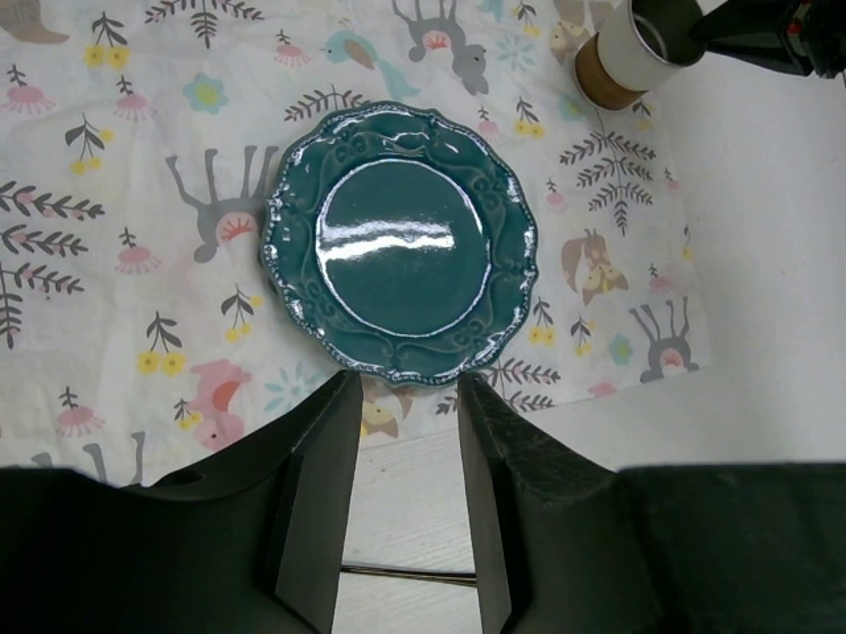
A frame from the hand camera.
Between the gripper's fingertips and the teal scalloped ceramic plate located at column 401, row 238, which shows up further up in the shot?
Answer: the teal scalloped ceramic plate located at column 401, row 238
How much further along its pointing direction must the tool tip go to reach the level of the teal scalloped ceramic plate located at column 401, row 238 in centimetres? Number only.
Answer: 20.5
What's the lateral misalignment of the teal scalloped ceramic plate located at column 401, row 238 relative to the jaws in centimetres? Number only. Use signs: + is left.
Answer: 1.2
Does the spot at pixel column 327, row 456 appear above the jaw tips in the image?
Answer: no
